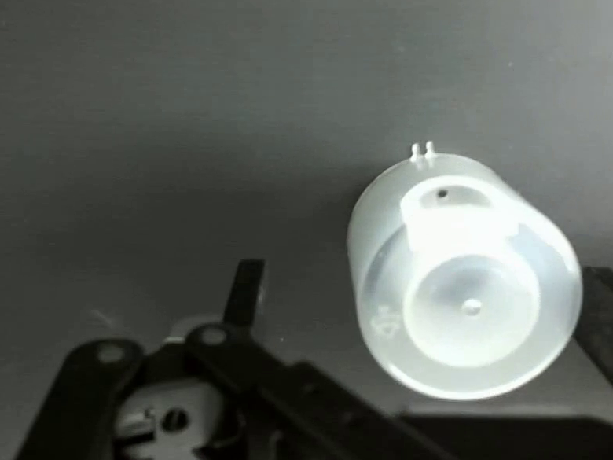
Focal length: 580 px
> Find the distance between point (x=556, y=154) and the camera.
About 191 mm.
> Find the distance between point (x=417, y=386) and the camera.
About 146 mm.
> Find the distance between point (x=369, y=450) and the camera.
About 78 mm.
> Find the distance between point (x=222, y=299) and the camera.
About 210 mm.
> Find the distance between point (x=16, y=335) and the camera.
About 215 mm.
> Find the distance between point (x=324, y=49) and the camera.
About 180 mm.
